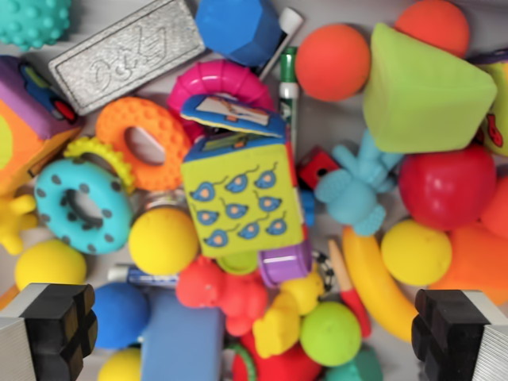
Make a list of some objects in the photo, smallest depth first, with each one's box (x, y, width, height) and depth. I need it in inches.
soft fabric picture cube: [182, 95, 124, 163]; 11.0 in
soft fabric picture cube: [364, 24, 132, 129]; 11.0 in
blue faceted block: [196, 0, 87, 67]; 11.7 in
soft fabric picture cube: [0, 56, 79, 139]; 12.1 in
red ball: [394, 0, 76, 58]; 12.1 in
red ball: [295, 24, 76, 77]; 12.3 in
light blue rubber toy: [0, 0, 71, 51]; 12.3 in
pink ring: [167, 60, 108, 81]; 13.0 in
silver metallic box: [49, 0, 157, 115]; 13.0 in
red ball: [398, 144, 98, 87]; 13.1 in
orange textured ring: [96, 97, 94, 93]; 13.1 in
yellow ball: [129, 208, 70, 67]; 13.7 in
light blue rubber toy: [315, 130, 88, 106]; 13.9 in
yellow ball: [381, 220, 71, 66]; 14.4 in
yellow ball: [15, 239, 72, 52]; 14.8 in
light blue rubber toy: [35, 158, 98, 97]; 14.9 in
yellow plastic banana: [343, 228, 75, 114]; 15.4 in

